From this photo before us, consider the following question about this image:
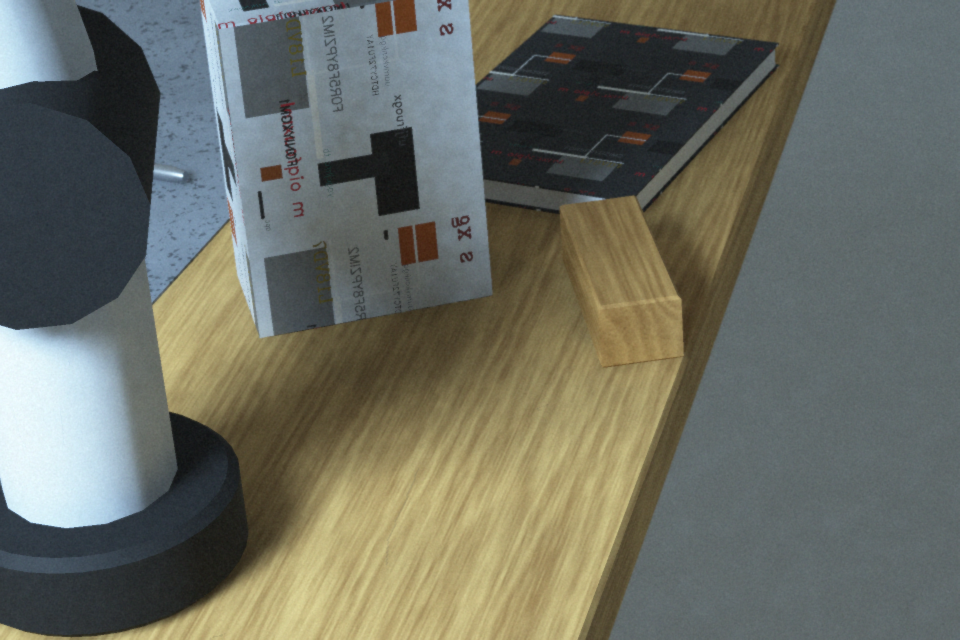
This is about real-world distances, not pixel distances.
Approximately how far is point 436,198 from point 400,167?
23 millimetres

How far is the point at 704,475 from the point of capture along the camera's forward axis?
2461 millimetres

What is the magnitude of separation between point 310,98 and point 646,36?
1.036ft

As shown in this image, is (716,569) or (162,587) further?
(716,569)

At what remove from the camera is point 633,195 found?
3.941ft

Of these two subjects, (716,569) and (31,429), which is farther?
(716,569)

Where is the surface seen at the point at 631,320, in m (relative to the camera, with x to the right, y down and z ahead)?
(0.063, 0.000, 1.084)

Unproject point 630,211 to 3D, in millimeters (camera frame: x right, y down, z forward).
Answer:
(66, -48, 1151)

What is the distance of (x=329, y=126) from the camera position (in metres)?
1.098

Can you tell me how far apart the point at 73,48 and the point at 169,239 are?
0.343 metres

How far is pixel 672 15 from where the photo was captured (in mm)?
1413

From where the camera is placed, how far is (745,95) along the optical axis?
4.305ft

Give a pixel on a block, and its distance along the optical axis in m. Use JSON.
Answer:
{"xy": [621, 282], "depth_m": 1.095}

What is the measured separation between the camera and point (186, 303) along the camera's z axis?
46.09 inches

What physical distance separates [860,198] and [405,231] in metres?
1.859

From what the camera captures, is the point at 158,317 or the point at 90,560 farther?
the point at 158,317

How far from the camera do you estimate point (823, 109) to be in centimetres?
313.7

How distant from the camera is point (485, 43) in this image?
1.399m
